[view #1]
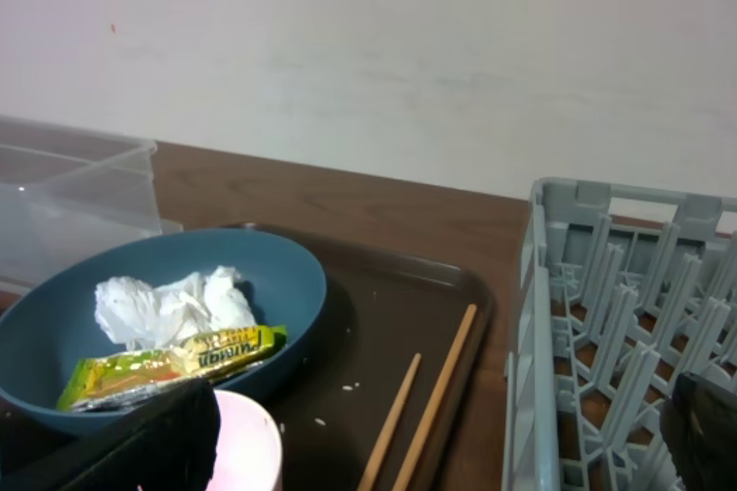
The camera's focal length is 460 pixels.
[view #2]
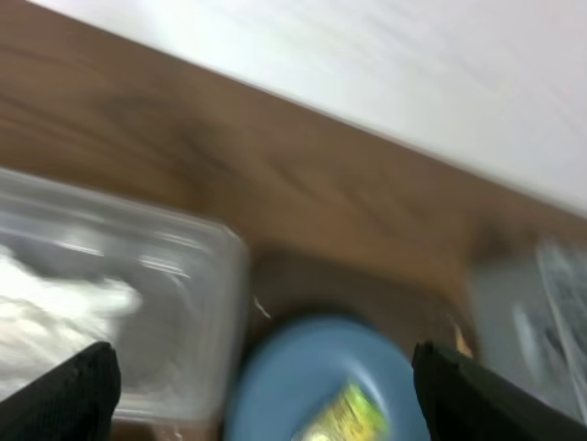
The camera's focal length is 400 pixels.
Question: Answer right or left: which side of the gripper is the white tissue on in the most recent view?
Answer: Left

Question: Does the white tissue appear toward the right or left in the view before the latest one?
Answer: Left

